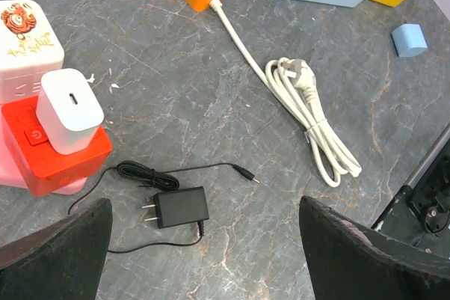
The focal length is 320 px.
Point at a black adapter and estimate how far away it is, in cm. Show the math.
Location: (180, 204)
Opposite edges: (155, 211), (206, 203)
Apparent size = √((206 − 155)² + (211 − 203)²) = 52 px
Actual size ≈ 5.1 cm
Depth = focal length × actual size / apparent size = 320 × 5.1 / 52 = 31.4 cm
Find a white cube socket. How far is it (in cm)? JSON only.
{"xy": [13, 48], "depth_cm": 23.4}
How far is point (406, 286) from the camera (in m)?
0.069
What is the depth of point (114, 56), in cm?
35.7
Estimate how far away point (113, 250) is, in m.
0.311
